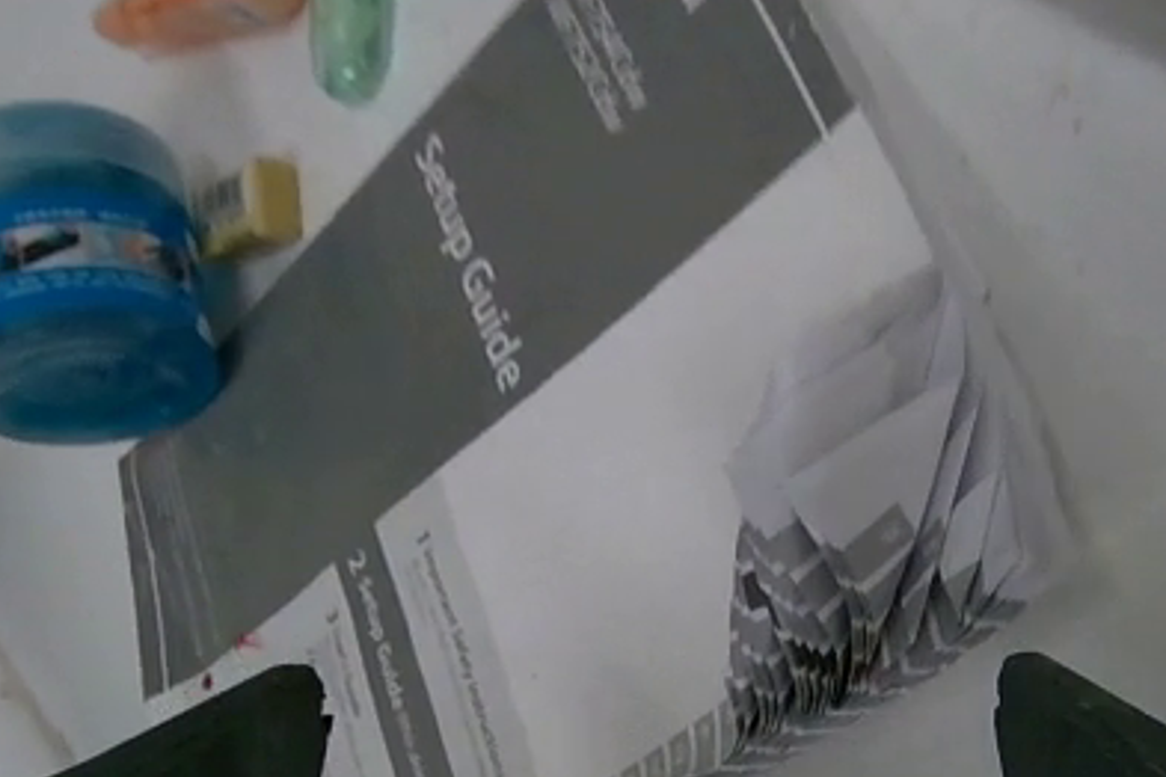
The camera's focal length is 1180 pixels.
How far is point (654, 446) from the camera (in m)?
0.24
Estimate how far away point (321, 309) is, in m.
0.31
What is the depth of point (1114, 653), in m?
0.20
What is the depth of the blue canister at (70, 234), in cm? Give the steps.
Actual span ~ 8.9 cm
Opposite edges: (58, 102), (91, 439)
Span in pixels = sqrt((91 - 58)**2 + (439 - 102)**2) = 339 px
Depth = focal length * actual span / span in pixels = 1180 * 8.9 / 339 = 31.0 cm
